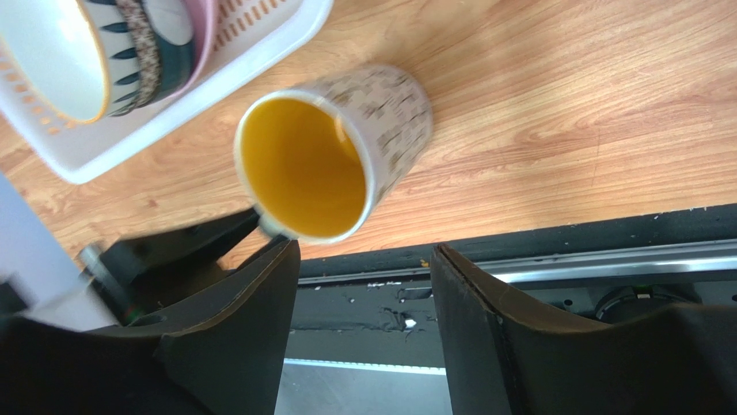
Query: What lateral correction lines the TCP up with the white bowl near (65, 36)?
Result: left: 8 inches
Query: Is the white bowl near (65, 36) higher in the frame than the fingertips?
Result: yes
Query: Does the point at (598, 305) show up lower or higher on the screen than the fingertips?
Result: lower
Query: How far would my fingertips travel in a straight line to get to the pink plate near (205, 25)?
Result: approximately 10 inches
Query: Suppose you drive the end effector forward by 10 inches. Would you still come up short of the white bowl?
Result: no
